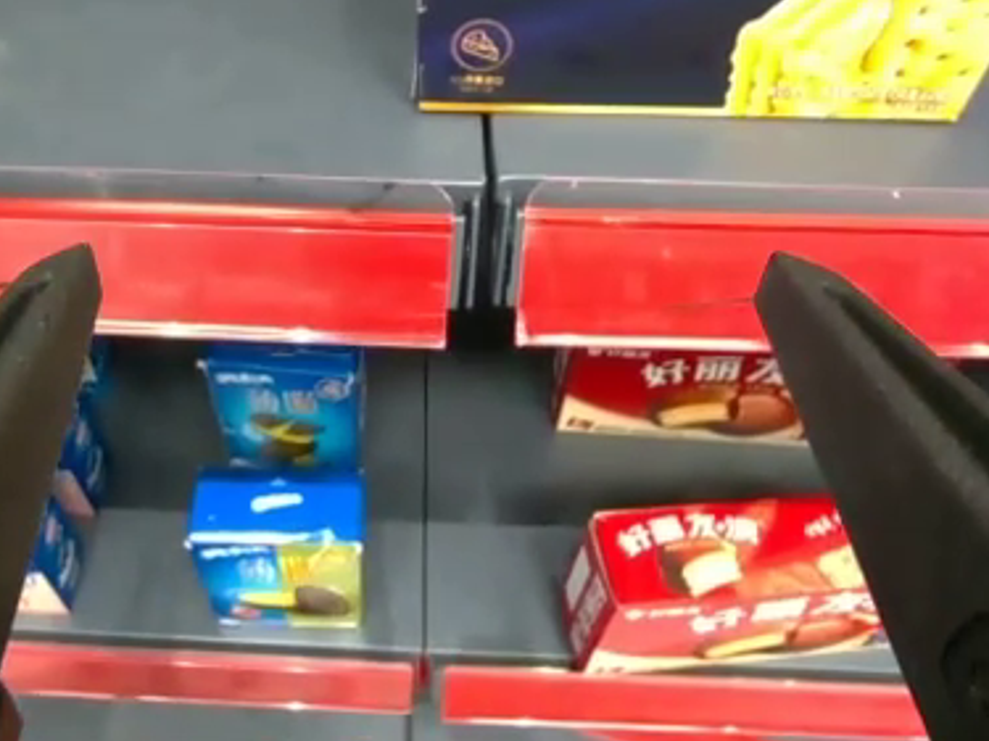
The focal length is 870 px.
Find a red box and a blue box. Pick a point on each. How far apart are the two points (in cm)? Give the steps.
Red box: at (702, 581), depth ≈ 47.0 cm
Blue box: at (275, 541), depth ≈ 47.1 cm
Offset across the image ≈ 23.4 cm
Depth offset = 47.1 − 47.0 = 0.1 cm
Distance = √(offset across the image² + depth offset²) = √(23.4² + 0.1²) = 23.4 cm
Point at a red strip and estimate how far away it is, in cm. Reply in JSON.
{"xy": [228, 272], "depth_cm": 24.8}
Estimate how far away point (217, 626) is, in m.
0.554
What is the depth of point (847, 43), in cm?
23.8
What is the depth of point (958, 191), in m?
0.238
